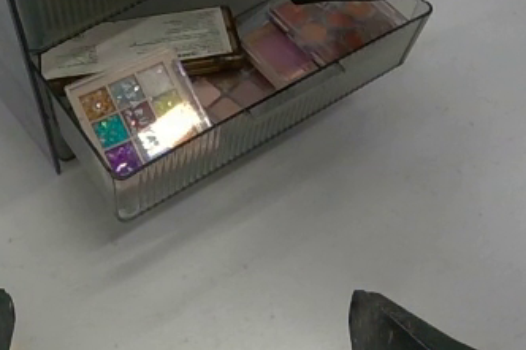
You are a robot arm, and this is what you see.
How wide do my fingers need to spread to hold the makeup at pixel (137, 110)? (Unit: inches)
It's about 2.7 inches across.
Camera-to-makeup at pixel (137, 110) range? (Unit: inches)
Around 14.7 inches.
